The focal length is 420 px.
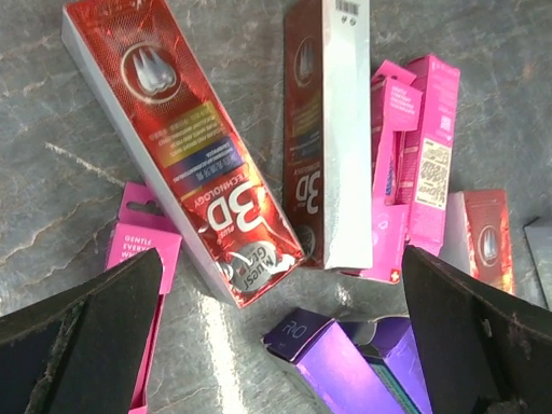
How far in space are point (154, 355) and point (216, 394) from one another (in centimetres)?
5.1

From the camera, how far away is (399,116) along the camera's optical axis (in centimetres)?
33.3

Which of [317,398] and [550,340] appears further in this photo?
[317,398]

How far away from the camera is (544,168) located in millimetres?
467

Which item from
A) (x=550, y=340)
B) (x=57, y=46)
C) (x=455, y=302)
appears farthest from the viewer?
(x=57, y=46)

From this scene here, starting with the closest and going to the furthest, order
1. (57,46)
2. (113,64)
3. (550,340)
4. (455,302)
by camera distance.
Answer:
(550,340) → (455,302) → (113,64) → (57,46)

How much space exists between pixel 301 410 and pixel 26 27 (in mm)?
312

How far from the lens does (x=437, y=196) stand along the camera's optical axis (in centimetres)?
34.4

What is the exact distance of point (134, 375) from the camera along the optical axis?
12.4cm

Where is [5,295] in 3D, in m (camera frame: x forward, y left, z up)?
(0.236, 0.150, -0.050)

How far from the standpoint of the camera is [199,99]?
25.5 centimetres

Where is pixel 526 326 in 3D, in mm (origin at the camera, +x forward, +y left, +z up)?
(77, -47, -22)

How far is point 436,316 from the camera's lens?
11.5 centimetres

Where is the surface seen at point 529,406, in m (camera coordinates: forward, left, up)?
(0.071, -0.044, -0.034)

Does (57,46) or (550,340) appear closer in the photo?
(550,340)

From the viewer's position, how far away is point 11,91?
245 mm

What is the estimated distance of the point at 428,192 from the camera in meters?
0.341

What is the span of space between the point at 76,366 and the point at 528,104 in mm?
516

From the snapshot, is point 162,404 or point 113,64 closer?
point 113,64

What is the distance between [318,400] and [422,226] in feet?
0.507

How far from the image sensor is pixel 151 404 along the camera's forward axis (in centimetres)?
26.6

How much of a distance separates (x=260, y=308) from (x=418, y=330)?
7.26 inches

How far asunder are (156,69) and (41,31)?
0.254ft
